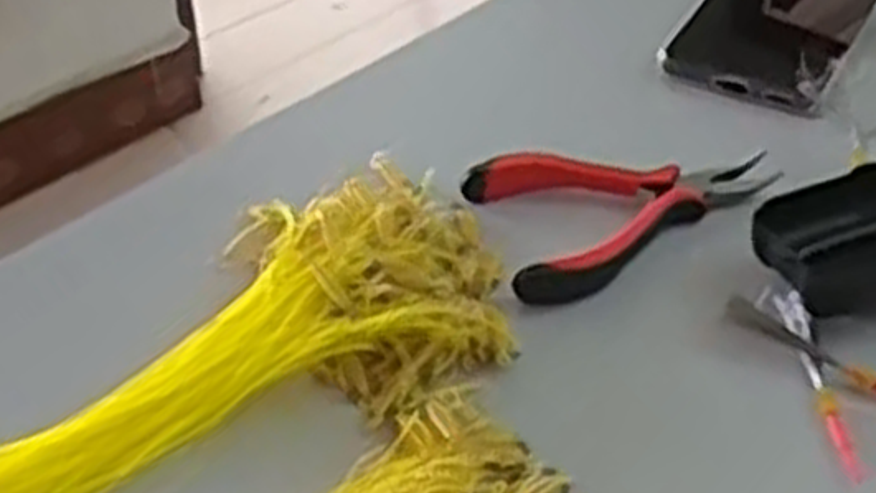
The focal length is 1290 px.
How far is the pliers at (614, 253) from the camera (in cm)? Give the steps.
Edge pixels: (513, 290), (765, 154)
Actual size parallel to the image plane ≈ 10.9 cm
Size in pixels = √((765 − 513)² + (290 − 154)²) = 286 px
Depth = focal length × actual size / size in pixels = 1290 × 10.9 / 286 = 49.2 cm
